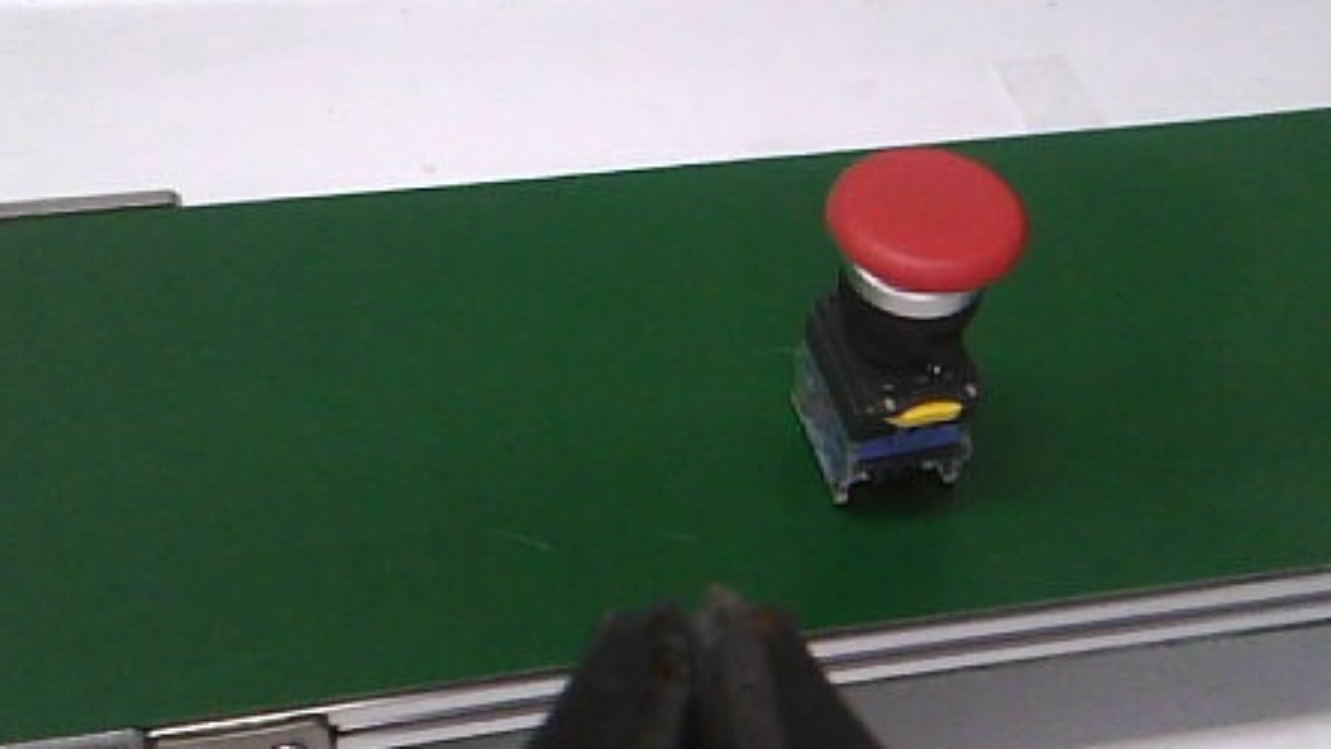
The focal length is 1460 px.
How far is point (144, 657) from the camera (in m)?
0.29
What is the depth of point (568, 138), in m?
0.51
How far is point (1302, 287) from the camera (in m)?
0.38
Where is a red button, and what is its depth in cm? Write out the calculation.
Position in the image: (920, 219)
Edges: (828, 220), (1025, 220)
Span in pixels = 1025 - 828 = 197 px
Actual span ≈ 3.7 cm
Depth = focal length * actual span / span in pixels = 1460 * 3.7 / 197 = 27.4 cm
